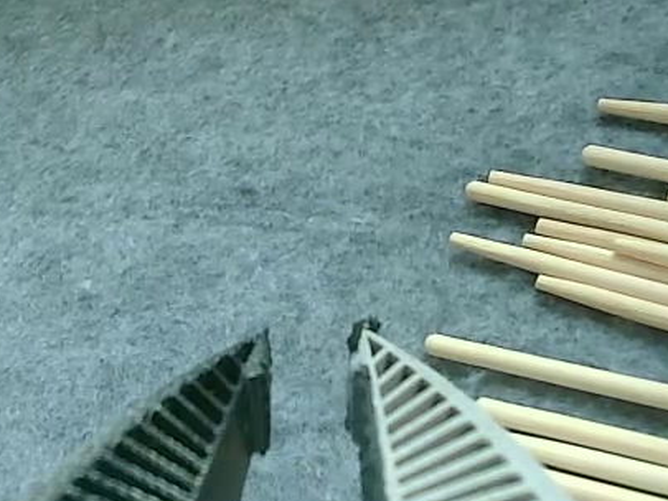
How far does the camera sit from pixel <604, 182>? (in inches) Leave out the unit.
8
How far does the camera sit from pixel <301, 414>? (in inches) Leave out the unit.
8
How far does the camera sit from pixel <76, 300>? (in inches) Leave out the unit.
9
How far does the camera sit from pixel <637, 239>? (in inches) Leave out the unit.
7
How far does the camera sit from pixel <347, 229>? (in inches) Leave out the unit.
9
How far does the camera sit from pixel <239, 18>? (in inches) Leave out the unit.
11
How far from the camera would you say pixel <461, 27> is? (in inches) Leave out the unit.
10
